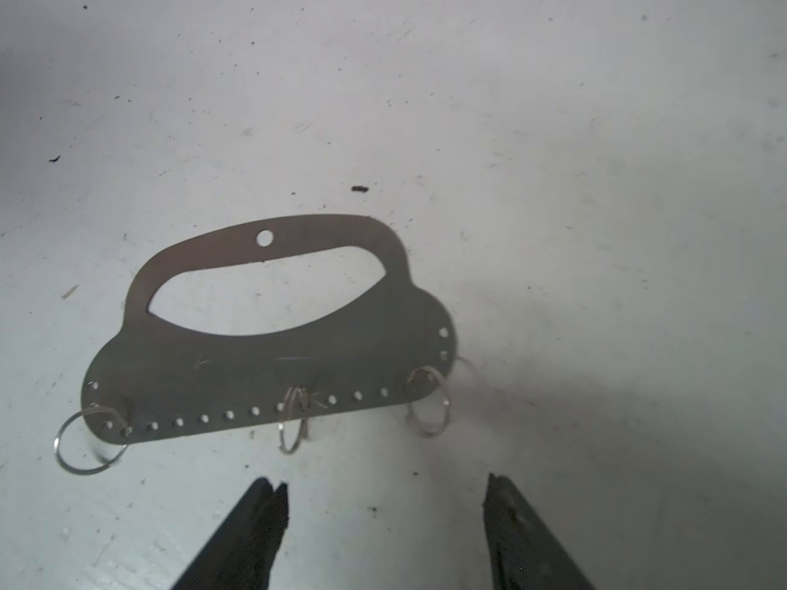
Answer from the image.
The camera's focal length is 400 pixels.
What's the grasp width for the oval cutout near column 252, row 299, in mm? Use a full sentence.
The true width of the oval cutout near column 252, row 299 is 30 millimeters.

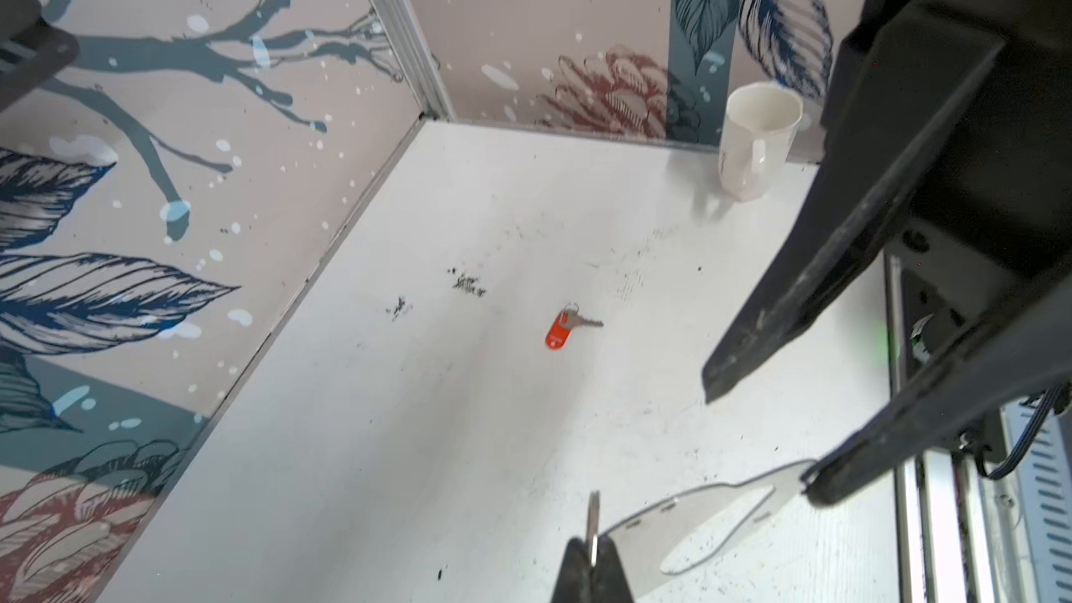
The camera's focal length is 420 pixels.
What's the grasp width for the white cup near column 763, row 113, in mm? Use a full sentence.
The true width of the white cup near column 763, row 113 is 80 millimeters.

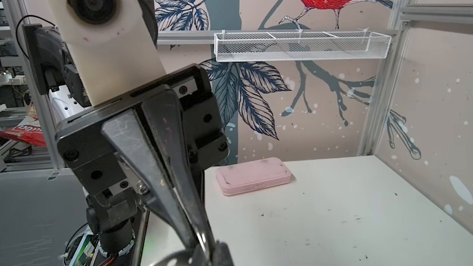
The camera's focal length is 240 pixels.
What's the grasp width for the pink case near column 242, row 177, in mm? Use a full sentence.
The true width of the pink case near column 242, row 177 is 85 millimeters.

